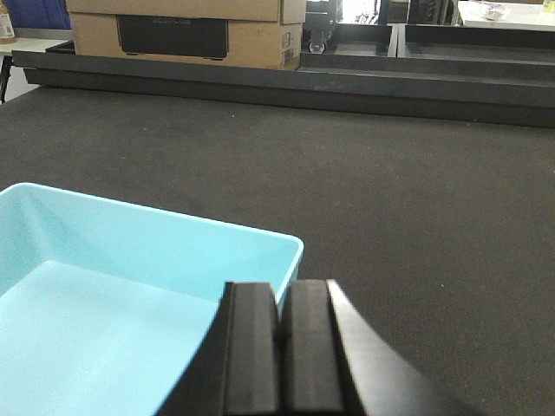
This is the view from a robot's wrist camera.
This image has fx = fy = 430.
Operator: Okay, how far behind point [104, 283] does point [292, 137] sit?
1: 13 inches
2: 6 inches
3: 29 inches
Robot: 1: 13 inches
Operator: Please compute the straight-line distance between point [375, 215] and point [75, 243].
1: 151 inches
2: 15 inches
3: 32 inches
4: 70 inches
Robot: 2: 15 inches
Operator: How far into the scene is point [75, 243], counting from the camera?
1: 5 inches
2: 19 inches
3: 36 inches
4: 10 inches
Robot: 2: 19 inches
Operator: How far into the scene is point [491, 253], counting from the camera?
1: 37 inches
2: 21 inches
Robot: 2: 21 inches
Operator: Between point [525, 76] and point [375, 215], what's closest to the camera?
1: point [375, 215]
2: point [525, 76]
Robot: 1: point [375, 215]
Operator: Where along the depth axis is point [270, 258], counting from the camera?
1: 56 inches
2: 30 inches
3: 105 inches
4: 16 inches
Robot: 4: 16 inches
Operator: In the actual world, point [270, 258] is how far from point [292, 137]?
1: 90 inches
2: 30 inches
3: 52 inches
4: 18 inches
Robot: 4: 18 inches
